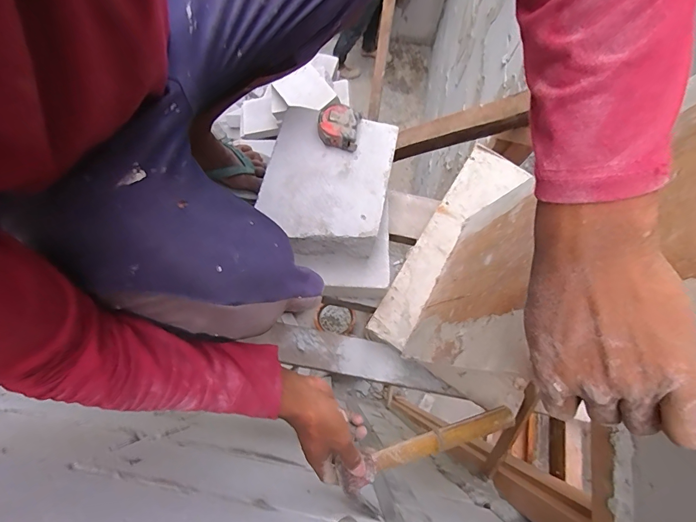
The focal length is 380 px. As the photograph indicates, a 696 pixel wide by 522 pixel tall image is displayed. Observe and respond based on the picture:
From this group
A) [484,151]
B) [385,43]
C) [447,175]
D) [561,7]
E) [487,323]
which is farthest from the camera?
[385,43]

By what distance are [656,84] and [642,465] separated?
45.1cm

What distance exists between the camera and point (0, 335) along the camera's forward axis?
0.26 metres

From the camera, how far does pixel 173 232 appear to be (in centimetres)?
32.4

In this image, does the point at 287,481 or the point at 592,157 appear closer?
the point at 592,157

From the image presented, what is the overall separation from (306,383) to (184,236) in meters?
0.24

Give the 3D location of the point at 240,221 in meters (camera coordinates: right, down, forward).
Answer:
(-0.095, -0.035, 0.331)

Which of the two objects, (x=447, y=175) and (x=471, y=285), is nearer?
(x=471, y=285)

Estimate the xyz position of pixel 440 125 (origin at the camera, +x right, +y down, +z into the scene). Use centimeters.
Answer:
(23.2, -34.1, 94.9)

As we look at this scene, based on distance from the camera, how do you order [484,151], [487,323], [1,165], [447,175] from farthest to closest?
[447,175] > [484,151] > [487,323] > [1,165]

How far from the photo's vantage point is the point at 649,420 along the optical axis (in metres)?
0.22

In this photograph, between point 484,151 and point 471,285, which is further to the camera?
point 484,151

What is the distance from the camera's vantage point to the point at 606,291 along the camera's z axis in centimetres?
21.1

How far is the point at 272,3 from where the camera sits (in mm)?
462

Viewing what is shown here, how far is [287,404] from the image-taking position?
1.417 feet

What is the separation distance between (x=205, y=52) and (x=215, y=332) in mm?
338

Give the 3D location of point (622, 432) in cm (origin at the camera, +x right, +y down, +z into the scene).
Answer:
(32.8, 20.5, 46.0)

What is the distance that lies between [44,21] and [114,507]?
17.11 inches

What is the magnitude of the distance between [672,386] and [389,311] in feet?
1.63

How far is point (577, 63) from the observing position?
0.18 meters

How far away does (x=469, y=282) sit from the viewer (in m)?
0.57

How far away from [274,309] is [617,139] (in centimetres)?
28.2

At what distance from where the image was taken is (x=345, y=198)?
0.60 meters
